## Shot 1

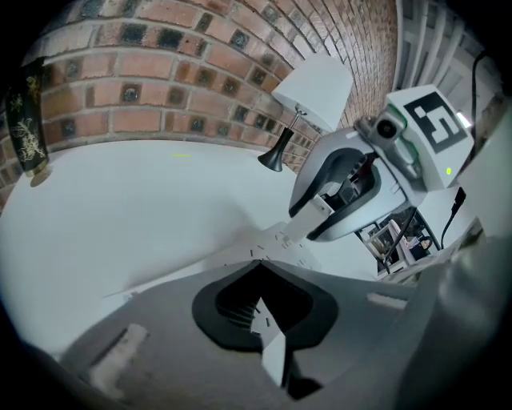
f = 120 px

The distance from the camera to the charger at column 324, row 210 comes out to 3.7 in.
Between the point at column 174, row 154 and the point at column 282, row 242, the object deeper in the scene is the point at column 174, row 154.
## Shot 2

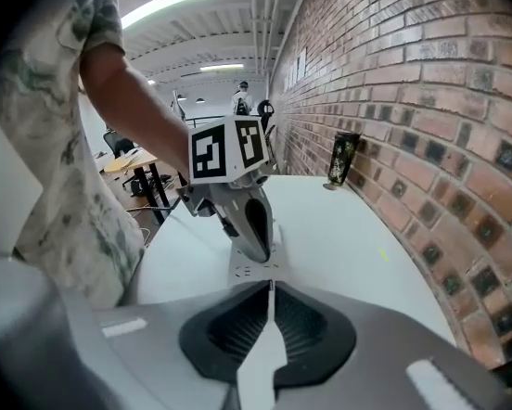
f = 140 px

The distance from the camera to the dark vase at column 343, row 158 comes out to 16.1 in.
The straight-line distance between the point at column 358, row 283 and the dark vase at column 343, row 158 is 15.4 in.
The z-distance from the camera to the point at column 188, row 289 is 7.7 in.
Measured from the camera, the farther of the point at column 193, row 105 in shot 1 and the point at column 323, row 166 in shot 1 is the point at column 193, row 105 in shot 1.
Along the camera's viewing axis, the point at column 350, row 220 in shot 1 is 3.4 in out.
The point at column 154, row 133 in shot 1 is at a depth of 8.2 in.
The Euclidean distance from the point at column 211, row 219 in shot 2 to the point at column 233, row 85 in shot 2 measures 218.5 in.
